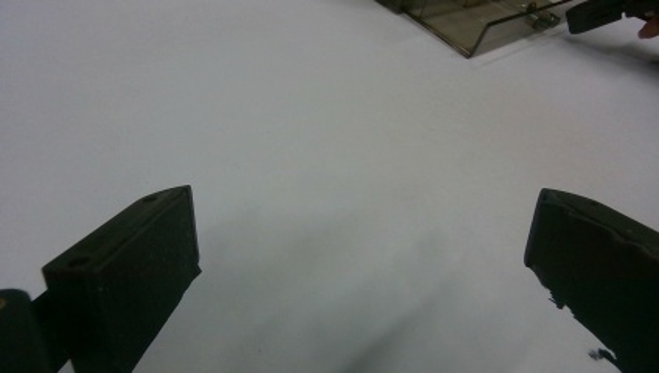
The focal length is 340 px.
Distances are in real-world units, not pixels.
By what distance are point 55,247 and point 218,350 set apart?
3.07 inches

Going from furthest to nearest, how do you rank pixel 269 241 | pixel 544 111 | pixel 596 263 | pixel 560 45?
1. pixel 560 45
2. pixel 544 111
3. pixel 269 241
4. pixel 596 263

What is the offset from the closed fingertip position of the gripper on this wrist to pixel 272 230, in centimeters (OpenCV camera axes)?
(-3.5, 1.2, 3.9)

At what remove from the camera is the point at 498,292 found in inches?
5.94

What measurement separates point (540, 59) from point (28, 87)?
38.5 centimetres

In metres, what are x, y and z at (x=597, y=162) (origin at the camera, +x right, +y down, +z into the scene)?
(0.178, -0.016, 0.222)

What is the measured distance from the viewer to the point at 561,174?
20.9 cm

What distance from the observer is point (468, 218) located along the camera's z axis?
175mm

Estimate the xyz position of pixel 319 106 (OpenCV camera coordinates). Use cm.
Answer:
(-0.7, -5.1, 21.3)

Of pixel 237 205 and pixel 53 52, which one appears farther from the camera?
pixel 53 52

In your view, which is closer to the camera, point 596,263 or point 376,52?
point 596,263

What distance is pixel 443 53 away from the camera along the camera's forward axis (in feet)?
0.936

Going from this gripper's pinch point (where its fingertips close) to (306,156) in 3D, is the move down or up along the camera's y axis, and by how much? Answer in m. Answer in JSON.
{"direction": "up", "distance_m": 0.024}

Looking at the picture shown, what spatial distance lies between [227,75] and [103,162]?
0.094 m

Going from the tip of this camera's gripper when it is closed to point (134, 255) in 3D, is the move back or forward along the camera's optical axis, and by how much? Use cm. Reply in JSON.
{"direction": "back", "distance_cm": 5.0}

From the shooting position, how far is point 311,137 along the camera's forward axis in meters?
0.194

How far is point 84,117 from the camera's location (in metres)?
0.177

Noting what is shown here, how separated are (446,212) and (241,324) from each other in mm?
113

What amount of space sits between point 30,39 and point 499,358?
0.313 metres

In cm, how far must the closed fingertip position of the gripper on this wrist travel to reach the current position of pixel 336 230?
4.6

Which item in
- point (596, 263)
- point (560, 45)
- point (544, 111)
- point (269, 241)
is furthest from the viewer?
point (560, 45)

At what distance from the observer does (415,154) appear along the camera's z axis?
0.654 feet

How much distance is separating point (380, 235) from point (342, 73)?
132 mm

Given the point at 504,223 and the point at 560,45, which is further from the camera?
the point at 560,45

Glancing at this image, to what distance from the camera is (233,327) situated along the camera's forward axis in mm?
125

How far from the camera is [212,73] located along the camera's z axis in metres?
0.217

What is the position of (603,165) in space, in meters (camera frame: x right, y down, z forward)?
(0.182, -0.014, 0.222)
